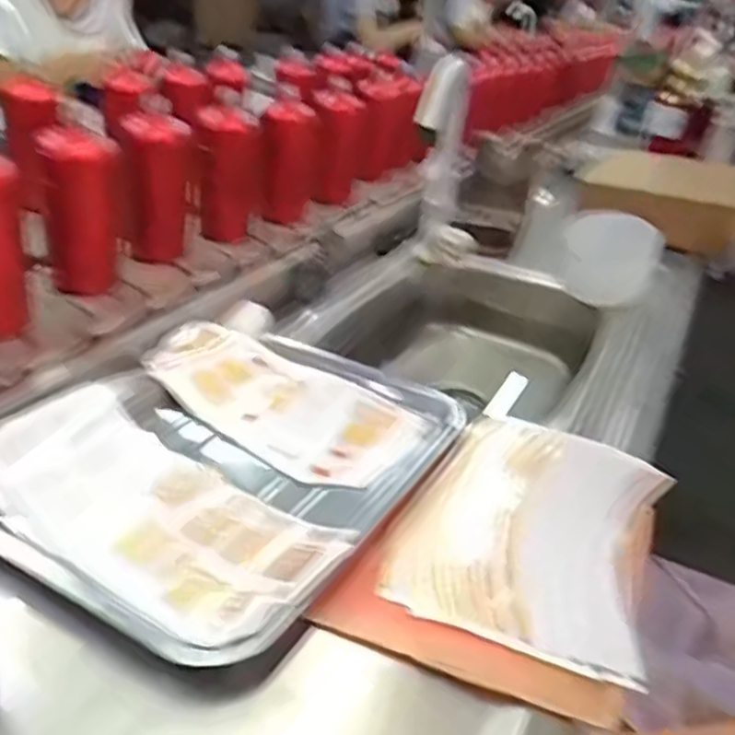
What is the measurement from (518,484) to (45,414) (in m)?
0.390

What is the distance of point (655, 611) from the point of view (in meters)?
1.085

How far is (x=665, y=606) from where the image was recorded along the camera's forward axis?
42.63 inches

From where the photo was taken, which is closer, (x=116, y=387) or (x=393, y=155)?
(x=116, y=387)

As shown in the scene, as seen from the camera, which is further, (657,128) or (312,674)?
(657,128)

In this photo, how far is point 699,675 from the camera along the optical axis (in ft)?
3.436

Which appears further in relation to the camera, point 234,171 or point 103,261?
point 234,171

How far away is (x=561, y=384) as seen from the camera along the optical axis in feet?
3.317

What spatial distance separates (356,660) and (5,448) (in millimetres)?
309

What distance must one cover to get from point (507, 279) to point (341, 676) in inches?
28.68

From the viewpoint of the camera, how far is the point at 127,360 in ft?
2.134

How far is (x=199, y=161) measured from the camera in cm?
91.6

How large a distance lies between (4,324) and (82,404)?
157 mm

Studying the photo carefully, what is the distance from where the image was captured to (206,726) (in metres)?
0.384

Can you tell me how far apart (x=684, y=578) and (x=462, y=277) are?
0.586 metres

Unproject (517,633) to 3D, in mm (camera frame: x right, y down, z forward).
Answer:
(93, 166, 434)

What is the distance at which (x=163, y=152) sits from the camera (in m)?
0.852

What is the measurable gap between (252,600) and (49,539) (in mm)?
157

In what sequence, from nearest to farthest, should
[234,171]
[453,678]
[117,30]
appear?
[453,678] < [234,171] < [117,30]

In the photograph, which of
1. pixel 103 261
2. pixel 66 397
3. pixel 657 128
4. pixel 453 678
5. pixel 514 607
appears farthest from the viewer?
pixel 657 128

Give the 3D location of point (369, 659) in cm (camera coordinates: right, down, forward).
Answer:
(0.1, 17.6, 41.8)

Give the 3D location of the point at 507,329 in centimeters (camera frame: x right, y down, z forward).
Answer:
(21.5, -5.9, 106.4)

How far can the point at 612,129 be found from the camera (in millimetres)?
2508
